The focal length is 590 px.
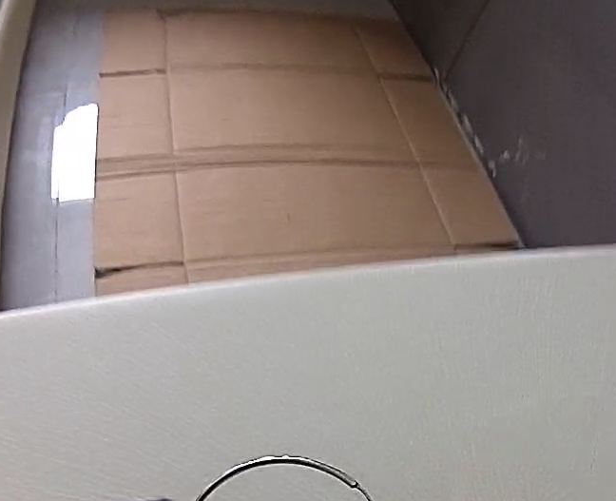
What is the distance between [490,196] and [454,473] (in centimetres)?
87.9

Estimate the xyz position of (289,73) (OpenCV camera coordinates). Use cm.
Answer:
(-4.4, -35.8, 114.1)

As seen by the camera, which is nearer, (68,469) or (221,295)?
(68,469)

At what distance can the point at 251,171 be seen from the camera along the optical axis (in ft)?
3.125

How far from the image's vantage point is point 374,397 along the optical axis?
250 millimetres

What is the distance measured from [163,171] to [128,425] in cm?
74.2

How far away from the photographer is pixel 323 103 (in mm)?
1103

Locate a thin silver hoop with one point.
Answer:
[233, 493]

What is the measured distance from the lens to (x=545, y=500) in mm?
234

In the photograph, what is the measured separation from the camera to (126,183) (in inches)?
35.06

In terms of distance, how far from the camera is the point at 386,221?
0.947m

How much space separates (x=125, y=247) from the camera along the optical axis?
0.817 meters

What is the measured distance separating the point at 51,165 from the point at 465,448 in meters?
0.839

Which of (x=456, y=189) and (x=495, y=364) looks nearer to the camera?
(x=495, y=364)

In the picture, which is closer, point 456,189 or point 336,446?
point 336,446

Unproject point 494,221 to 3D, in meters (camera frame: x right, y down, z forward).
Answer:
(0.329, -0.060, 1.008)

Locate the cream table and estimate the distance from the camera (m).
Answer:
[243, 380], 0.243 m

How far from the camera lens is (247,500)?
0.212 metres

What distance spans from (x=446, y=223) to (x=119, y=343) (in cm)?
80.3
